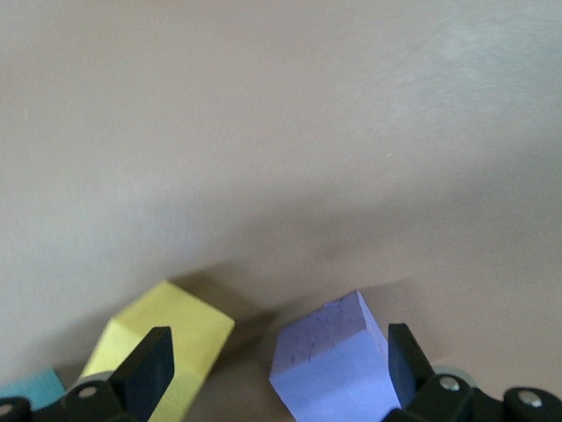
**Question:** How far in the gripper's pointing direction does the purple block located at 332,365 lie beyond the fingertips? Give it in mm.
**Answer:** 27

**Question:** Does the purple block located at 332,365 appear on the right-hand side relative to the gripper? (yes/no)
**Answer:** yes

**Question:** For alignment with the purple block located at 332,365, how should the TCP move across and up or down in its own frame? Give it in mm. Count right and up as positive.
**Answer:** 25, -34

